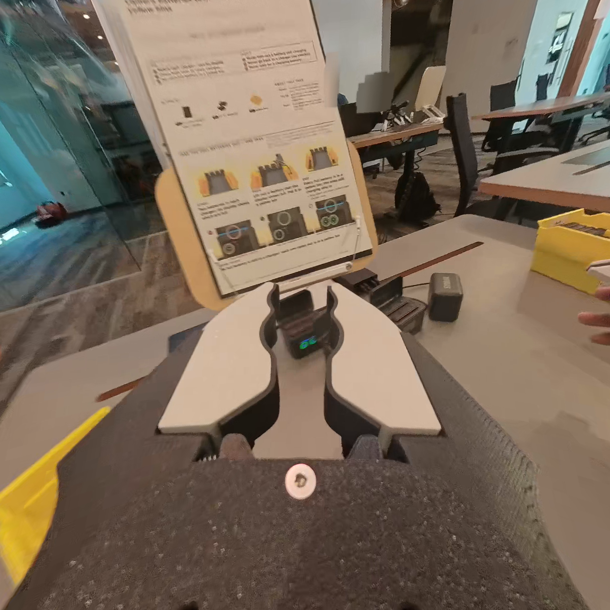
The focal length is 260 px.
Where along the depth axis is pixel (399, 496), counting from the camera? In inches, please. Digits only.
1.9
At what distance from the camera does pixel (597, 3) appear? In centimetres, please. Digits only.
317.0
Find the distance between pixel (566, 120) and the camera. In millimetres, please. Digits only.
2659
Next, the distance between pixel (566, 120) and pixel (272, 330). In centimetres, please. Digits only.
420.7
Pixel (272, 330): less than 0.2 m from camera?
yes
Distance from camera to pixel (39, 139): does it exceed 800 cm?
no
